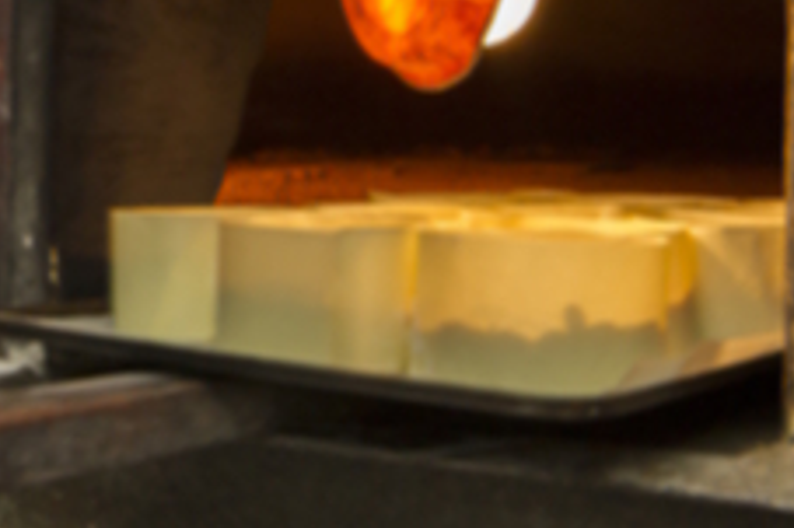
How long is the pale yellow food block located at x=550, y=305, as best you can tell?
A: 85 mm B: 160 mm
B

